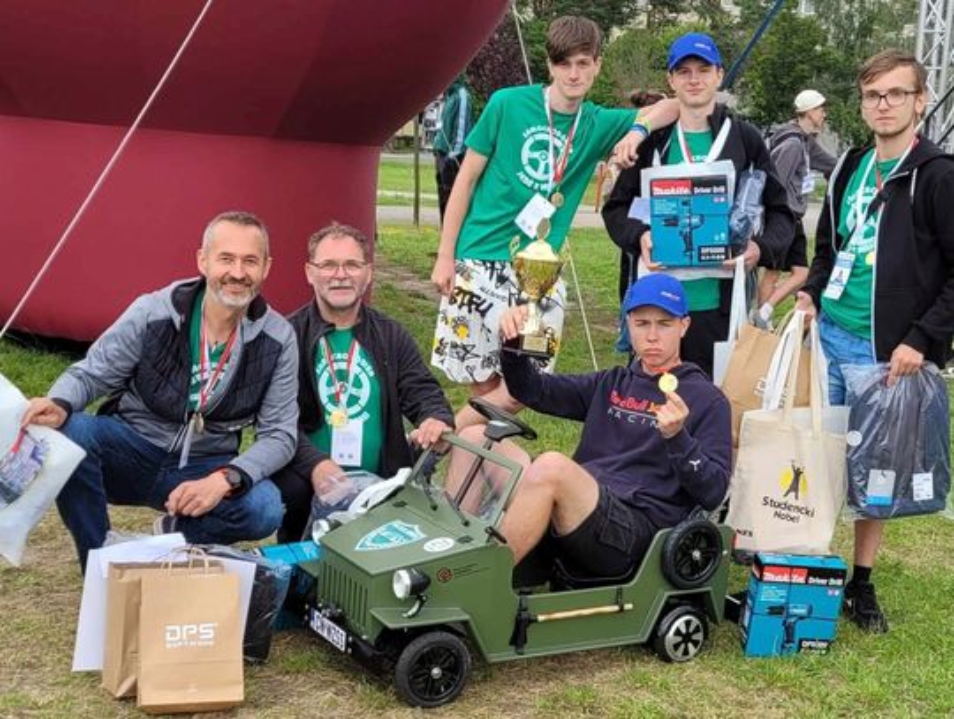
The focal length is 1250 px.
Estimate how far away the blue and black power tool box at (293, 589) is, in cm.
383.2
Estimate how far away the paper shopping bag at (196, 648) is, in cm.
325.2
